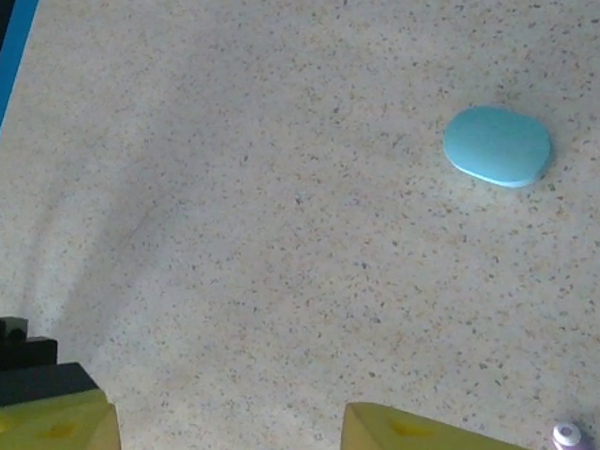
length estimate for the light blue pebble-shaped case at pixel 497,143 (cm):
6
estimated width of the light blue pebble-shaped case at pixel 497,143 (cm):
4
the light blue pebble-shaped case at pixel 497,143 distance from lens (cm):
31
